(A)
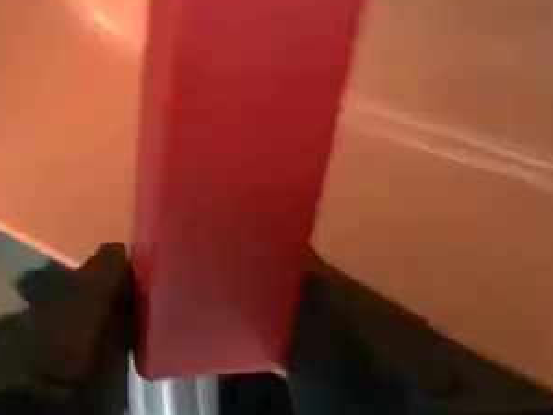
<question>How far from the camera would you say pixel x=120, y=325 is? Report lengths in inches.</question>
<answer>~2.8 in</answer>
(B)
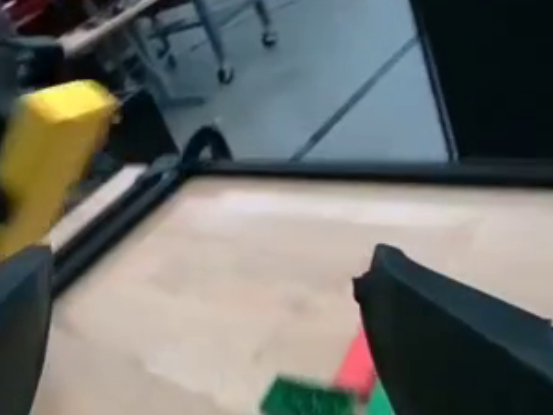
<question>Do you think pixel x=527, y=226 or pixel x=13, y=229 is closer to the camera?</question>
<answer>Pixel x=13, y=229</answer>
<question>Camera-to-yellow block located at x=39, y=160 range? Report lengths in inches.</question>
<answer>~7.1 in</answer>
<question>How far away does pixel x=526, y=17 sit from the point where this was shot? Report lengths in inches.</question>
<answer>~55.4 in</answer>
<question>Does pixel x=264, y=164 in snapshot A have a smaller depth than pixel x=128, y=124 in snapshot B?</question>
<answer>Yes</answer>
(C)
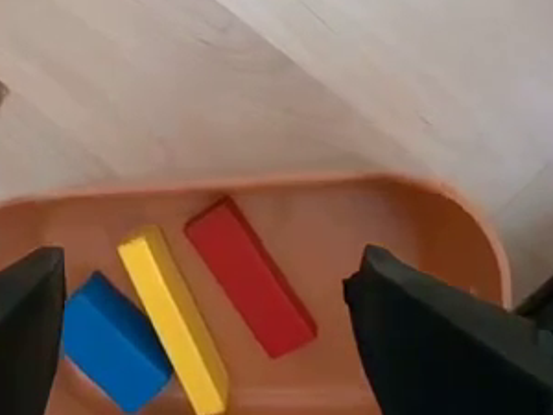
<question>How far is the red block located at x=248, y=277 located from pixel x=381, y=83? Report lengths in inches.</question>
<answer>~4.1 in</answer>
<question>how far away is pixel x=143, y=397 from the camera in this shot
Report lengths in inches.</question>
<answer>~11.1 in</answer>
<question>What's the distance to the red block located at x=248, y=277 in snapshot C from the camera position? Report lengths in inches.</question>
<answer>~11.1 in</answer>
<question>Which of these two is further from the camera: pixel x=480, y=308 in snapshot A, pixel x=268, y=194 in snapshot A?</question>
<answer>Pixel x=480, y=308 in snapshot A</answer>
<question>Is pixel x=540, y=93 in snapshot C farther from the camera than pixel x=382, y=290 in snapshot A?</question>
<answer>Yes</answer>
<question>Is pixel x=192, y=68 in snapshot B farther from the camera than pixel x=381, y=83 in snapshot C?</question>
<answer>Yes</answer>
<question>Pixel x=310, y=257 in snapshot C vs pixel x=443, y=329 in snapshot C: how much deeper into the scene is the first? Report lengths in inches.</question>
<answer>~8.2 in</answer>
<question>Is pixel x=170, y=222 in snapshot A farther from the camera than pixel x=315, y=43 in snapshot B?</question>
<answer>No</answer>
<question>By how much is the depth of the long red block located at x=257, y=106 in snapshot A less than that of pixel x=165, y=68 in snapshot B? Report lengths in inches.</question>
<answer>164.9 in</answer>
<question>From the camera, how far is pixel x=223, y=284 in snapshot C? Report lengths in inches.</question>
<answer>~11.1 in</answer>
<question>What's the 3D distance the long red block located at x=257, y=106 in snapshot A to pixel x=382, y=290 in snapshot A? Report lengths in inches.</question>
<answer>~3.4 in</answer>
